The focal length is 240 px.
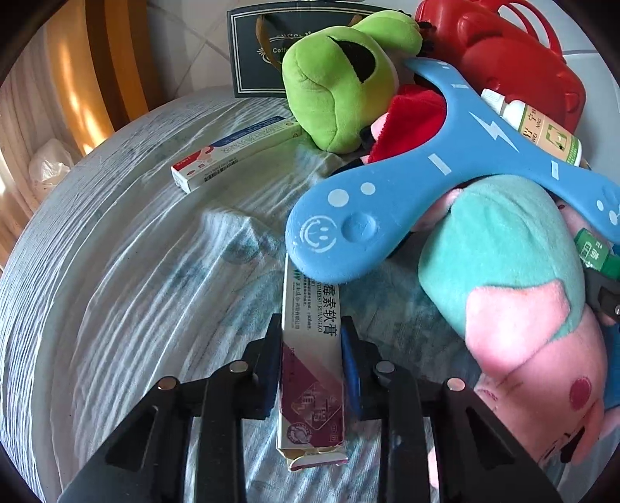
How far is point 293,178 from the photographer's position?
174mm

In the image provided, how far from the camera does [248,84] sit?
0.286 metres

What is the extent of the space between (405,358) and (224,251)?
0.390 feet

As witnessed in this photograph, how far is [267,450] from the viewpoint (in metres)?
0.085

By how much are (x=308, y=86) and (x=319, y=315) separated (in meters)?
0.155

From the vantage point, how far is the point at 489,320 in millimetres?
73

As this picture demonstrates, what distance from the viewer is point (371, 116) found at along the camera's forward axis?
0.148 meters

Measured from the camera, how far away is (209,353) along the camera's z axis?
0.343 feet

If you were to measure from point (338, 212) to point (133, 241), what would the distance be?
0.146 m

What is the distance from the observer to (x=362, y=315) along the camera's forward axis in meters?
0.127

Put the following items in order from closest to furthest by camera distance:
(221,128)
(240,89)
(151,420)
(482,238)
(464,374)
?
(151,420) → (482,238) → (464,374) → (221,128) → (240,89)

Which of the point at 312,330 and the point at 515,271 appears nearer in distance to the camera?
the point at 515,271

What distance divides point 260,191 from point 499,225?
0.151m

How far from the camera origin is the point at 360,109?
143 mm

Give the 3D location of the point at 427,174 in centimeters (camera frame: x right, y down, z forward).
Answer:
(5.8, -4.4, 10.2)

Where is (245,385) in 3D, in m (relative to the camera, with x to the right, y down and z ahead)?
(-0.022, 0.041, 0.071)

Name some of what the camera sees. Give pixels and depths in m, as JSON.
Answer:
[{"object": "frog", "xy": [337, 85], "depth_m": 0.132}, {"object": "ointment box", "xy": [312, 372], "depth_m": 0.094}, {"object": "blue boomerang", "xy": [388, 201], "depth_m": 0.101}, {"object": "striped bed cover", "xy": [116, 279], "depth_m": 0.123}]

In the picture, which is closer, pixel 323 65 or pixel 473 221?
pixel 473 221
